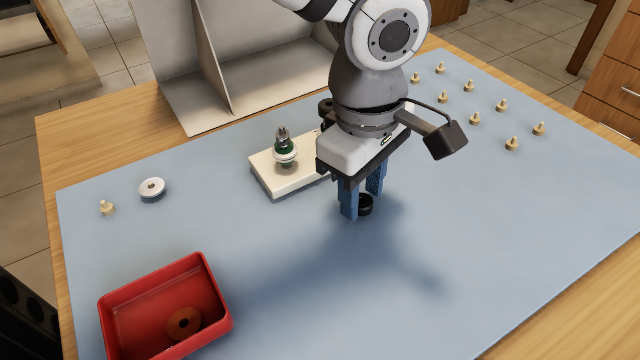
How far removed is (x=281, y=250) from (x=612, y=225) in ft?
1.30

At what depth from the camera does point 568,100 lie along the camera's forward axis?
1.95 metres

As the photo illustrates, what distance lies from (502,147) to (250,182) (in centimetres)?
36.9

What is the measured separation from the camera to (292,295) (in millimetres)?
401

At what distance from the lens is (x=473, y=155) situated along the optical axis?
538 millimetres

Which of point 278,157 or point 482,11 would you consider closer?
point 278,157

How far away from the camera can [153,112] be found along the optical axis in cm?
65.5

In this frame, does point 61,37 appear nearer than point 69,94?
Yes

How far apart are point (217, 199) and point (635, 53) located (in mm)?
1648

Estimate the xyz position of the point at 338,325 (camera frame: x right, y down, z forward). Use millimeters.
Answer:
(19, 147, 377)

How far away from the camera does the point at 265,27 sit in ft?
2.36

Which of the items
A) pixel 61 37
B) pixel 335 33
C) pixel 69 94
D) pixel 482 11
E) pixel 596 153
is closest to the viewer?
pixel 335 33

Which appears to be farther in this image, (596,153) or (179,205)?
(596,153)

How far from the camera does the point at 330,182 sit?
0.51m

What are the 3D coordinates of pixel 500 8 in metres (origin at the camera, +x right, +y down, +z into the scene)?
(1.326, -1.259, 2.740)

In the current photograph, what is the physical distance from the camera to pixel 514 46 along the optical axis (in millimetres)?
2354

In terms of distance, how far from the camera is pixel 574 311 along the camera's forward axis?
38.8 cm

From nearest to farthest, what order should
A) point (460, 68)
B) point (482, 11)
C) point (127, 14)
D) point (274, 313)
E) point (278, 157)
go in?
point (274, 313) < point (278, 157) < point (460, 68) < point (482, 11) < point (127, 14)

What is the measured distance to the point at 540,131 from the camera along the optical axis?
55.6 centimetres

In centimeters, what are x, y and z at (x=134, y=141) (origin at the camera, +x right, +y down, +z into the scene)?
(-30.0, -6.2, 60.3)

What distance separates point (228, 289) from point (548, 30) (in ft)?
9.38

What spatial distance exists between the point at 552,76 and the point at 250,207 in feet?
7.33

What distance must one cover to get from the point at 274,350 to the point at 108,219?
282 millimetres
